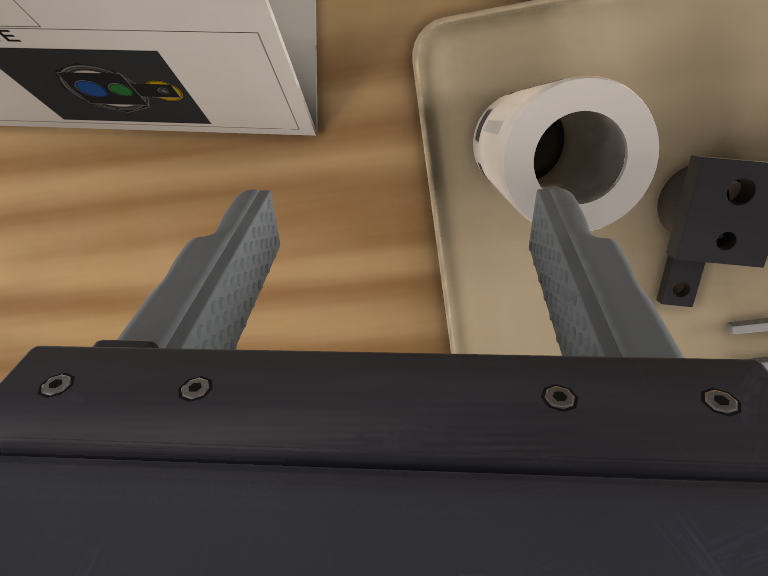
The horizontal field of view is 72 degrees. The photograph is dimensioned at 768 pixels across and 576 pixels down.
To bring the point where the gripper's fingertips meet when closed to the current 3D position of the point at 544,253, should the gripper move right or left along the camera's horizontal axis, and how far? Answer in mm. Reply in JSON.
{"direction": "right", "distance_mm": 37}

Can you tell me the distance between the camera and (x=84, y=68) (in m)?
0.270

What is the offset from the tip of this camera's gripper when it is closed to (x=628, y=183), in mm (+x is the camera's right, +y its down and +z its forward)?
(86, -18, 34)

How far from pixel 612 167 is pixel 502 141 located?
0.064 metres

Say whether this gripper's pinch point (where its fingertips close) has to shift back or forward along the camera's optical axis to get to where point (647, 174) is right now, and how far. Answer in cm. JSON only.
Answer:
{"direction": "forward", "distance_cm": 3.2}

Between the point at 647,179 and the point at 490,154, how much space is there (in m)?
0.065

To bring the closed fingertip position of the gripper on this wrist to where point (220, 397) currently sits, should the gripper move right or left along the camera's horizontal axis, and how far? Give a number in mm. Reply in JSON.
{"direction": "left", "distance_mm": 28}

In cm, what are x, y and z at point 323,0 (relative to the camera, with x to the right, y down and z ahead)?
(-3.5, -16.8, 30.6)

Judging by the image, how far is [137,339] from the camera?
103 millimetres

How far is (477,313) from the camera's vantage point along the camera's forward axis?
0.355 metres

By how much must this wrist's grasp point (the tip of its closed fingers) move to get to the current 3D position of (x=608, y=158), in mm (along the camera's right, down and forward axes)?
(96, -37, 75)

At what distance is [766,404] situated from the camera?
0.068 m

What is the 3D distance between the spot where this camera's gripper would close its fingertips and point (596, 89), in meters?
0.089

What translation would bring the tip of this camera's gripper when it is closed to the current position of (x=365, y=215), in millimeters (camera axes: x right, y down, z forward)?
(-18, -26, 181)

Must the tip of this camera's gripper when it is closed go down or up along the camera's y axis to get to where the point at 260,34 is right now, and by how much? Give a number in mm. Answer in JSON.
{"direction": "up", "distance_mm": 92}

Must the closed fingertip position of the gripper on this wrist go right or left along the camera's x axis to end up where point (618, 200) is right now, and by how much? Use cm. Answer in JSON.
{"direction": "right", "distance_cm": 8.3}

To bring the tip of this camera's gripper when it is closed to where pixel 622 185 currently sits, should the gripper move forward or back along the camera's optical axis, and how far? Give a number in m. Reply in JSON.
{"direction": "forward", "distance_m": 0.034}

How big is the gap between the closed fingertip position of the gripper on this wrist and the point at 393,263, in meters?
0.190

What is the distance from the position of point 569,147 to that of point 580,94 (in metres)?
0.122

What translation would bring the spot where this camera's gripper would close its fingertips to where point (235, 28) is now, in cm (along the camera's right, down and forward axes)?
(-7.1, -9.3, 7.0)
